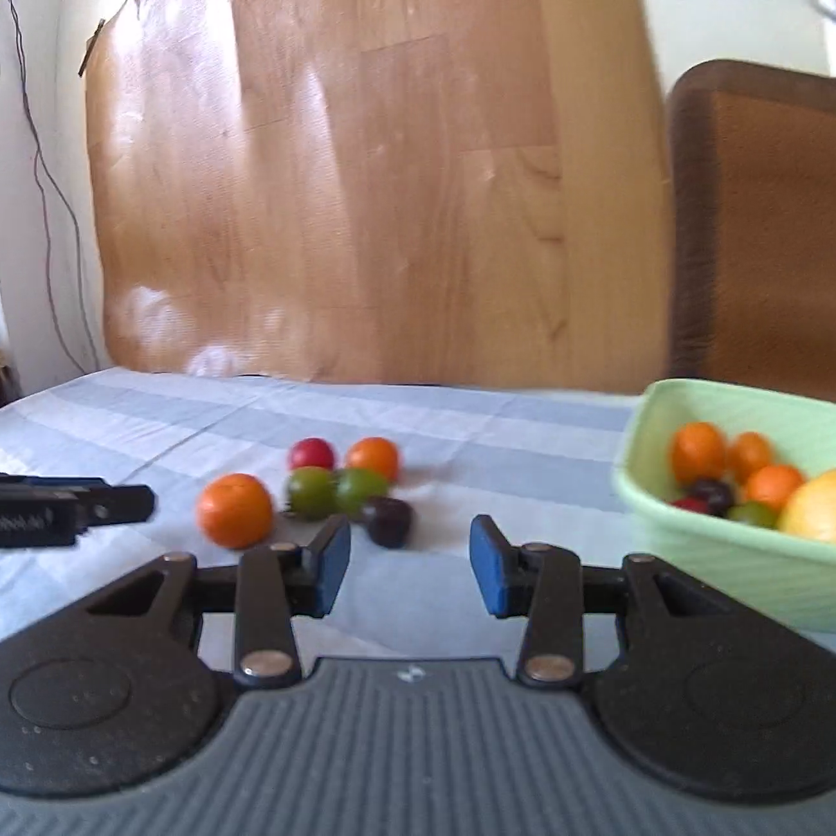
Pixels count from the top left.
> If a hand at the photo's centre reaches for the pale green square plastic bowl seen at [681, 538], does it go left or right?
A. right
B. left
A
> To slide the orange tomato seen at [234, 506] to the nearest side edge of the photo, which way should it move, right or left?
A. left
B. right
A
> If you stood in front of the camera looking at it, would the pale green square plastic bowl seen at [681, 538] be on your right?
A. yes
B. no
B
